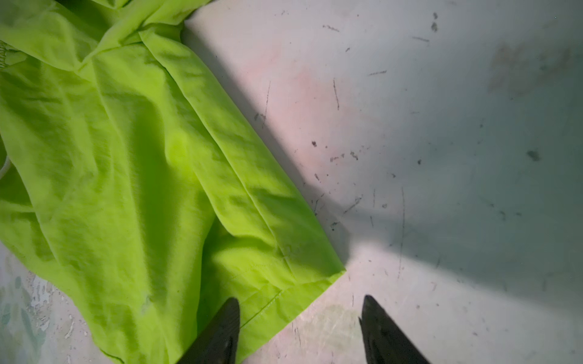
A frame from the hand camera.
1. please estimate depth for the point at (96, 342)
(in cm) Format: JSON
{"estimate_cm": 20.4}
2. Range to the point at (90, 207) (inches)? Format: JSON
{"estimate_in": 8.1}
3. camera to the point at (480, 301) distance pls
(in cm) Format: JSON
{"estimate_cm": 10.7}
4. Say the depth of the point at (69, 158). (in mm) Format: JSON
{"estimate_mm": 211}
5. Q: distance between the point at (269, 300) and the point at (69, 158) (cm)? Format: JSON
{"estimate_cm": 24.7}
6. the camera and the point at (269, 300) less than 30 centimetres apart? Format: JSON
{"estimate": true}
